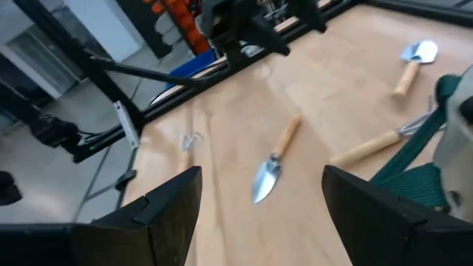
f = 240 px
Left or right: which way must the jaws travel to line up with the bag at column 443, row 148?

right

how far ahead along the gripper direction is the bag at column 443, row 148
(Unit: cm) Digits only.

3.4

